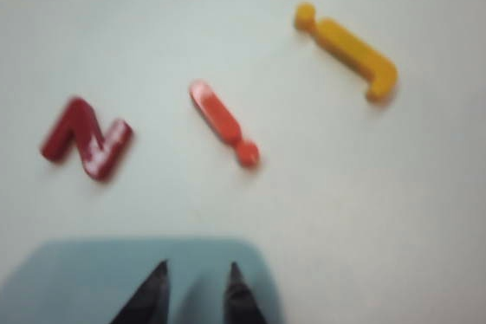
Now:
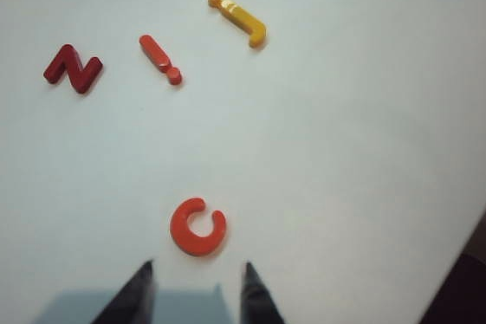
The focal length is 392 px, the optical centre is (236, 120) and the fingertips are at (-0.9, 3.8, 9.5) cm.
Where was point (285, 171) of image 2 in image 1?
out of view
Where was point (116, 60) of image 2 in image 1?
[153, 121]
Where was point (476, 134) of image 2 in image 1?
out of view
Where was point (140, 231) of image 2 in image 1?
out of view
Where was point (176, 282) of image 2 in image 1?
out of view
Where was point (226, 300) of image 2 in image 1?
out of view
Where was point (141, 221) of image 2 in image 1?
out of view
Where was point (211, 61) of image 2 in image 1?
[306, 124]
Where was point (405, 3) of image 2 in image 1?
out of view
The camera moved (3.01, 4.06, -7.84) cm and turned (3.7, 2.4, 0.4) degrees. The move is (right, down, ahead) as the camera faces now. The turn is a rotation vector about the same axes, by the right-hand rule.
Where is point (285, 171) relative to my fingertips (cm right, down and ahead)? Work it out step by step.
Match in image 1: out of view, so can't triangulate
Depth ≈ 18.2 cm
Right of the camera = (x − centre x) × depth / focal length = (285 − 236) × 18.2 / 392 = 2.3 cm
Down from the camera = (y − centre y) × depth / focal length = (171 − 120) × 18.2 / 392 = 2.4 cm
From the fingertips = (right, down, depth) − fingertips = (2.3, 2.4, 18.2) − (-0.9, 3.8, 9.5) = (3.2, -1.4, 8.7) cm
Would the fingertips close on that exact spot? no
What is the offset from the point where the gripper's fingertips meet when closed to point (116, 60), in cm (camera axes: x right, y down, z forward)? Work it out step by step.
Match in image 1: (153, 121)
Lens distortion: small
With the camera's turn undone = (153, 121) rotated by (-3.7, -2.4, -0.4) degrees = (136, 147)
Shift in y = 147 − 60 = 87 px
Pixels from centre = 147 − 120 = 27 px
Depth = (focal length × move down − pixels from centre × move ahead) / shift = (392 × 4.06 − 27 × (-7.84)) / 87 = (1591.52 − (-211.68)) / 87 = 1803.2 / 87 = 20.7 cm
Right of the camera = (x − centre x) × depth / focal length = (116 − 236) × 20.7 / 392 = -6.3 cm
Down from the camera = (y − centre y) × depth / focal length = (60 − 120) × 20.7 / 392 = -3.2 cm
From the fingertips = (right, down, depth) − fingertips = (-6.3, -3.2, 20.7) − (-0.9, 3.8, 9.5) = (-5.4, -7.0, 11.2) cm
Would the fingertips close on that exact spot? no
